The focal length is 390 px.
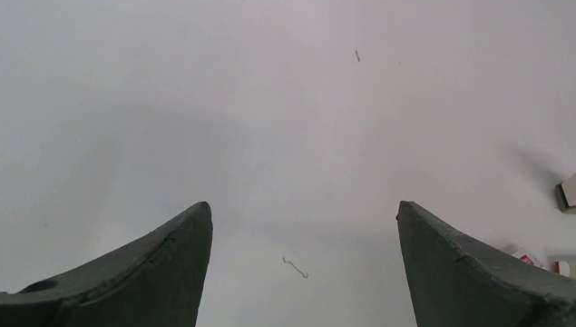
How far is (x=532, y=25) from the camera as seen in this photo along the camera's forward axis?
48.0 cm

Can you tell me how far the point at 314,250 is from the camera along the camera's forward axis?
11.04 inches

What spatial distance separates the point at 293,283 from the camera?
0.875 ft

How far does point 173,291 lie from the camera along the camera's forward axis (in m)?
0.11

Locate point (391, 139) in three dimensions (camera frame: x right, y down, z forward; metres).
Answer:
(0.092, -0.021, 0.341)

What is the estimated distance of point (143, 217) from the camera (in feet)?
0.85

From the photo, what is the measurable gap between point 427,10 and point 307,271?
32.6 cm

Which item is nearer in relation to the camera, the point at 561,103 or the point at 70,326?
the point at 70,326

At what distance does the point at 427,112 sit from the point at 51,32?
31.8cm

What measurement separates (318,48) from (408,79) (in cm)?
9.4

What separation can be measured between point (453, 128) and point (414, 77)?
63 mm

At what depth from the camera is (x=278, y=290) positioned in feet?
0.86

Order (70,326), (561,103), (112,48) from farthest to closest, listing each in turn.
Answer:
(561,103), (112,48), (70,326)

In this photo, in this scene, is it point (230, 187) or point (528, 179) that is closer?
point (230, 187)

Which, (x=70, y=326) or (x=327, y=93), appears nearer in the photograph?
(x=70, y=326)

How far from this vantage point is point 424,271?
11.5 cm

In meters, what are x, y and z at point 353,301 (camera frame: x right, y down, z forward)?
(0.046, 0.097, 0.273)

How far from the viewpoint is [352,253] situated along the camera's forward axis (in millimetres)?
287

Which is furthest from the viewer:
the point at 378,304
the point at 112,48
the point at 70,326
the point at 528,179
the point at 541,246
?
the point at 528,179

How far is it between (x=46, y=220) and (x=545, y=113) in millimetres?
474

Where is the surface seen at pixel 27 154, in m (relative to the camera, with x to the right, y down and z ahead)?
(-0.164, -0.005, 0.255)

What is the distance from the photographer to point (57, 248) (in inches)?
9.36

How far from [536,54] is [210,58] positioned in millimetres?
392
